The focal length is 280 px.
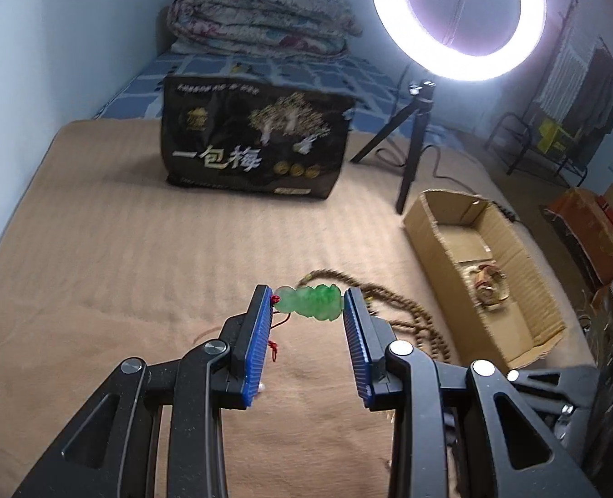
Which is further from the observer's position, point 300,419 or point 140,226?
point 140,226

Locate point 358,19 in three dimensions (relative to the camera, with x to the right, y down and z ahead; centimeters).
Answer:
(20.6, -87.9, 80.1)

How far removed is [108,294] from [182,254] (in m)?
0.094

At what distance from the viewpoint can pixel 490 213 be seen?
0.393 metres

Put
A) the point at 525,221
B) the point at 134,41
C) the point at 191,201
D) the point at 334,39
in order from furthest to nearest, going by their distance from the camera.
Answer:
the point at 525,221, the point at 334,39, the point at 134,41, the point at 191,201

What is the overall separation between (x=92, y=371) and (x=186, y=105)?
0.990 feet

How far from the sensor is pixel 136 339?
0.702 ft

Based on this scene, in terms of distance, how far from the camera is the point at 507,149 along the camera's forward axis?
1896 mm

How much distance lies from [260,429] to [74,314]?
0.682ft

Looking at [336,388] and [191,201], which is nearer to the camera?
[336,388]

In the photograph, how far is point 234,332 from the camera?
9.0 centimetres

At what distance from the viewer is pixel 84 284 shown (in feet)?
0.737

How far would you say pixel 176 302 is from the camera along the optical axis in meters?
0.249

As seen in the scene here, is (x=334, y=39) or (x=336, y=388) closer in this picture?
(x=336, y=388)

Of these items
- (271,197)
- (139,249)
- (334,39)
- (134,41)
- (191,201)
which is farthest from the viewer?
(334,39)

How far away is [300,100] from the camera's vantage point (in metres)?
0.291

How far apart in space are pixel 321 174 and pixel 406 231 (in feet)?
0.494

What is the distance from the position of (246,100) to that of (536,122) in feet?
7.967

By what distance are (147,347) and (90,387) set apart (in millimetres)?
72

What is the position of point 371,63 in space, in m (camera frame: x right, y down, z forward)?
(0.358, -0.999, 1.248)

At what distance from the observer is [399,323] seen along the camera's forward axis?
28.3 centimetres

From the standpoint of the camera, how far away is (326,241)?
344 millimetres

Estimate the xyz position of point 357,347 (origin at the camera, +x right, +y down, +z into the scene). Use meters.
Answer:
(0.017, 0.033, 0.088)
